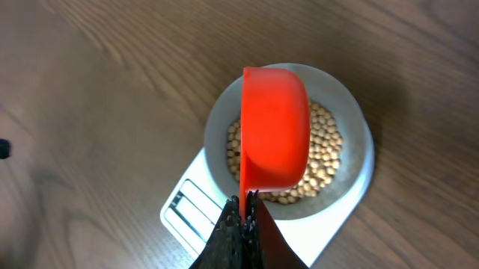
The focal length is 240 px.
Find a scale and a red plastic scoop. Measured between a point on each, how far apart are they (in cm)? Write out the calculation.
Scale: at (190, 212), depth ≈ 26.0 cm
Red plastic scoop: at (275, 108), depth ≈ 9.7 cm
Gap across the image ≈ 11.5 cm
Depth gap = 26.0 - 9.7 = 16.3 cm
Total distance = √(gap across the image² + depth gap²) = √(11.5² + 16.3²) = 19.9 cm
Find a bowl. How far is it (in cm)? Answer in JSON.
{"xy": [328, 93], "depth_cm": 18.8}
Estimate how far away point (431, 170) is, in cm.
21.5
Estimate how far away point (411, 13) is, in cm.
24.8
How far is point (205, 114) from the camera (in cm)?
30.0
